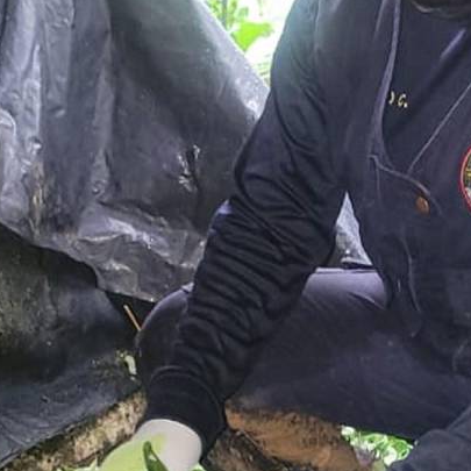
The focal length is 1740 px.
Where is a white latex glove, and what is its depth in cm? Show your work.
Position in the image: (172, 445)
Opposite edges: (147, 421), (193, 468)
Size in the image = sqrt((193 - 147)^2 + (468 - 421)^2) = 66 px
Physical size ≈ 6.2 cm
Distance = focal length * physical size / size in the image = 1740 * 6.2 / 66 = 163.5 cm
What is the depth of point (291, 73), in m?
1.76
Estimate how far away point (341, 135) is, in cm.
172.2
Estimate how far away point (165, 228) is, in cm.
203.7
